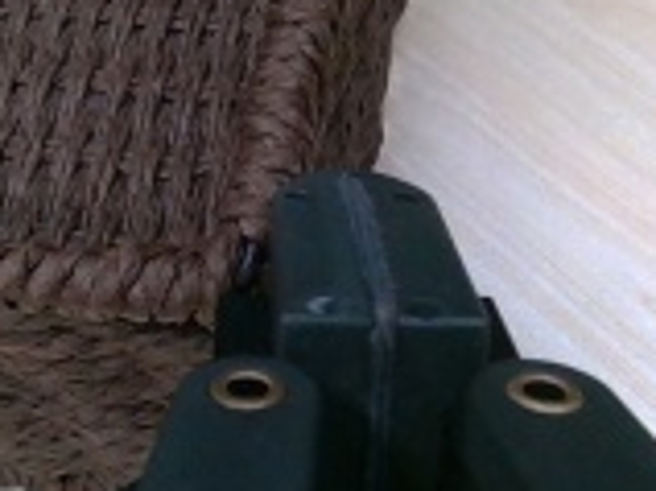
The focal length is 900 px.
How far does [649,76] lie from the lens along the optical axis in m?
0.264

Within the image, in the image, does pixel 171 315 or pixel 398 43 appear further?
pixel 398 43

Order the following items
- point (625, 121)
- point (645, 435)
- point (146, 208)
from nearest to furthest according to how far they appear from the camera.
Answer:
1. point (645, 435)
2. point (146, 208)
3. point (625, 121)

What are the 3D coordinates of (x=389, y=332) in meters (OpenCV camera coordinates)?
(0.005, 0.007, 0.079)

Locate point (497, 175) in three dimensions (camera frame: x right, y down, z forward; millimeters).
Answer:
(45, -20, 249)

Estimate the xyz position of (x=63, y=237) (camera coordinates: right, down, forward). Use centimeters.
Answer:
(-6.9, -0.2, 22.9)

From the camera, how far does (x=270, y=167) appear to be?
11.2cm

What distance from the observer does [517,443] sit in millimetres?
68

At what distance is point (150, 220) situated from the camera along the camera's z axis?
0.231 metres

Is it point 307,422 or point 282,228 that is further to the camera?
point 282,228

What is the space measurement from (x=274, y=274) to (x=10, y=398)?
8.9 cm

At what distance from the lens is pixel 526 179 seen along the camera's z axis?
24.8cm

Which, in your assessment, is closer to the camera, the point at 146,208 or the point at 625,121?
the point at 146,208

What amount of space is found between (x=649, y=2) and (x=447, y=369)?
0.760ft

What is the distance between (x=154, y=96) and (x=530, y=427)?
7.84 inches

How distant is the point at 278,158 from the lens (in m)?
0.113

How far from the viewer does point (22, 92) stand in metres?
0.254

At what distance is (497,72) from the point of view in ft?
0.871

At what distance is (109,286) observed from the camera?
100 millimetres

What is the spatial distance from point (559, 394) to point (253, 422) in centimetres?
2.5

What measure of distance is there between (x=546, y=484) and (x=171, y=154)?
19.1 cm

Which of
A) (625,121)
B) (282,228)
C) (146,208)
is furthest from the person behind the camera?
(625,121)
